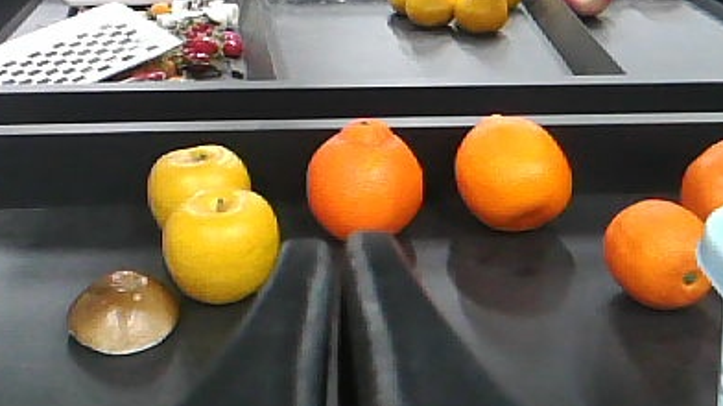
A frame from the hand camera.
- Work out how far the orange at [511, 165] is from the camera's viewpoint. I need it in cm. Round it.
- 71 centimeters.
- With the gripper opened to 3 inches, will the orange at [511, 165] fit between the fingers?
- No.
